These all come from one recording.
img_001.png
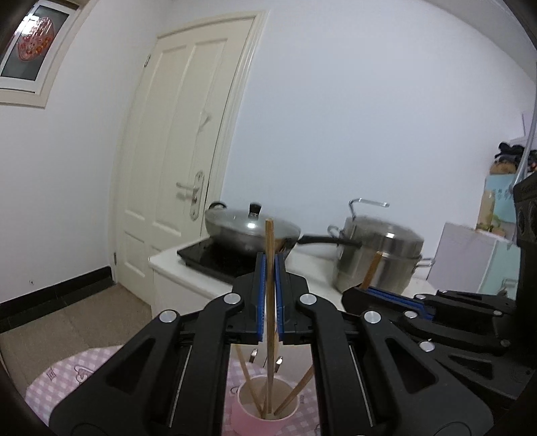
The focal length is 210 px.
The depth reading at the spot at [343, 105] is 79.4 cm.
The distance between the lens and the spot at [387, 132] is 75.7 cm.
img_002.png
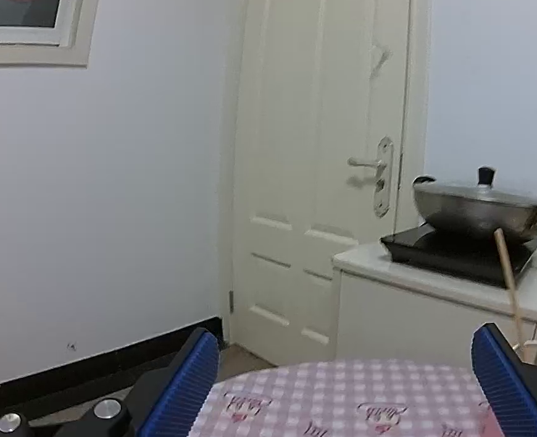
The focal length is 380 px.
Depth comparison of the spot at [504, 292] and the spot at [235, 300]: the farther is the spot at [235, 300].
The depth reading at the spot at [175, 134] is 160.1 cm.
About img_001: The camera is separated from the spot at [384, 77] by 72.7 cm.
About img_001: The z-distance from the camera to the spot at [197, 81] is 96.2 cm.
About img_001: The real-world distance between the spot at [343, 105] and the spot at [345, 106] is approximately 1.1 cm.
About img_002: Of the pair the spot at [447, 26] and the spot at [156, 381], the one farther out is the spot at [447, 26].
